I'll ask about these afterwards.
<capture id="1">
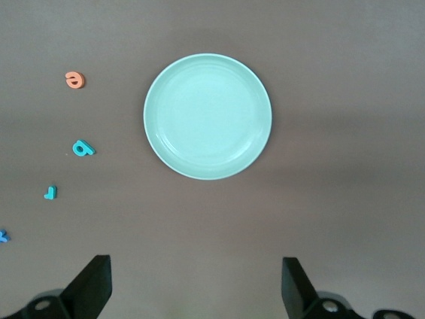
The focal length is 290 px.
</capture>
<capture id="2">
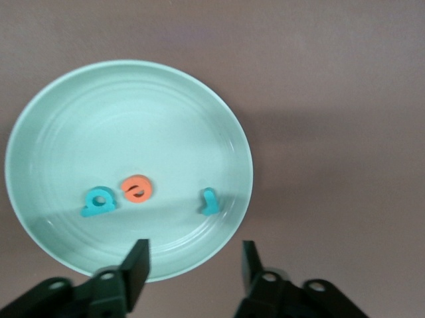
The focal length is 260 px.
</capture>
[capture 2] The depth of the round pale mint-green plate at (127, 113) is 21.5 cm.
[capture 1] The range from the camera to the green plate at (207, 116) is 46.8 cm.
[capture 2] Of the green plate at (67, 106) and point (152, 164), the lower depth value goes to the green plate at (67, 106).
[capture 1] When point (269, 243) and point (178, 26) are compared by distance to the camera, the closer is point (178, 26).
